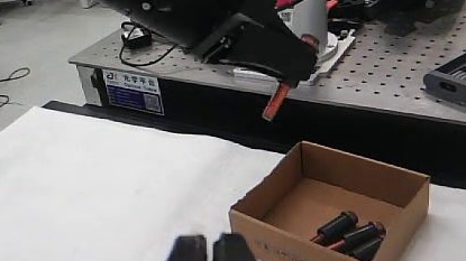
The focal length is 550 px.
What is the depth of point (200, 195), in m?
0.66
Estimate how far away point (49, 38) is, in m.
3.33
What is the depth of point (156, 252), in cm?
58.9
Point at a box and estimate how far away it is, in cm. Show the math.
Position in the image: (291, 252)
Edge pixels: (261, 181), (406, 246)
Size in the image = sqrt((406 - 261)**2 + (246 - 181)**2) = 159 px
Actual size ~ 15.8 cm
Distance from the camera = focal length * actual size / size in the image = 550 * 15.8 / 159 = 54.7 cm
